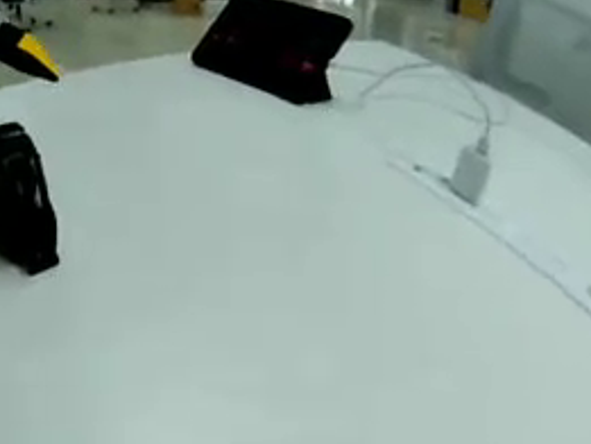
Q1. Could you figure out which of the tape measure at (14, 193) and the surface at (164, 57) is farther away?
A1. surface at (164, 57)

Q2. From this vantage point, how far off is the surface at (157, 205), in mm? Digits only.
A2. 371

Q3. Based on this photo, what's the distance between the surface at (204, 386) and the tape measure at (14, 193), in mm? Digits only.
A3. 186

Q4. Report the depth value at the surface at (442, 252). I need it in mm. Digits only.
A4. 384

